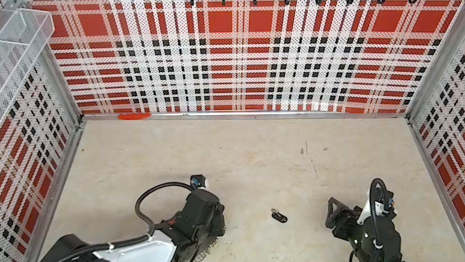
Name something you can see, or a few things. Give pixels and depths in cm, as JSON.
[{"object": "black key tag with key", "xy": [276, 214], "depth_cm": 98.9}]
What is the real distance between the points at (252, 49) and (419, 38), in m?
0.500
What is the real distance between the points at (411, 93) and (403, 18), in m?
0.305
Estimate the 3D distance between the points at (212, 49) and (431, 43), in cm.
66.2
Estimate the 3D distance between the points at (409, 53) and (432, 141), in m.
0.303
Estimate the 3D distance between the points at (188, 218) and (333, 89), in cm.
76.8
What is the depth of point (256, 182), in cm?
108.2
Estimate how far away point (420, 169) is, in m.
1.085
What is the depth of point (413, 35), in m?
1.051
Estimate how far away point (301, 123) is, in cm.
123.1
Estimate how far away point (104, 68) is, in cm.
114.7
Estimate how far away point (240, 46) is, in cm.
109.4
